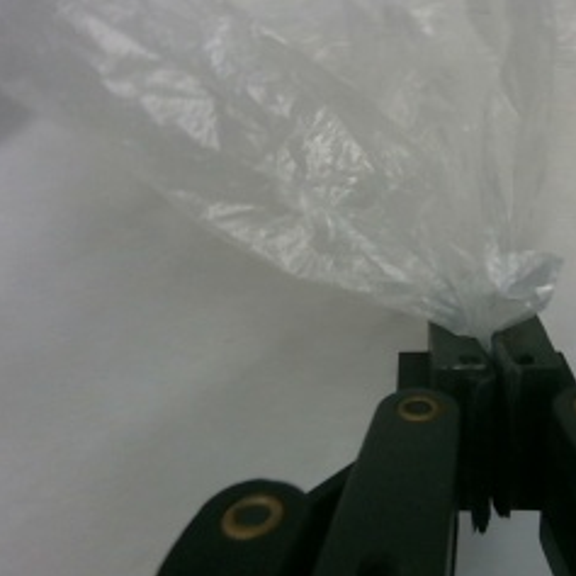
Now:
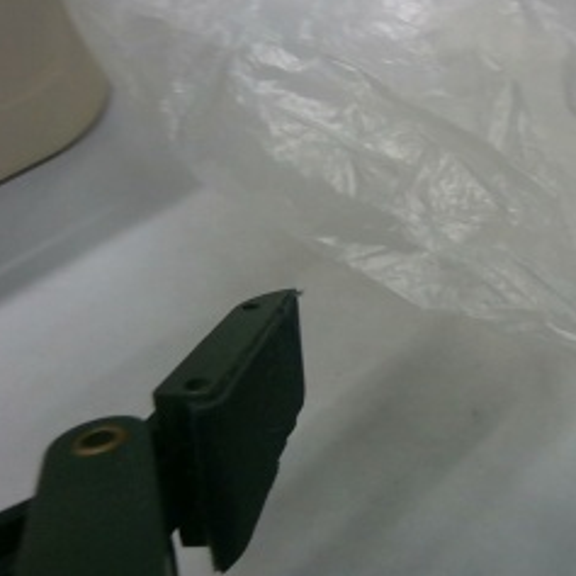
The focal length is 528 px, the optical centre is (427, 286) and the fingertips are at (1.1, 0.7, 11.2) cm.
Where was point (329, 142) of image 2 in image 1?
[186, 79]
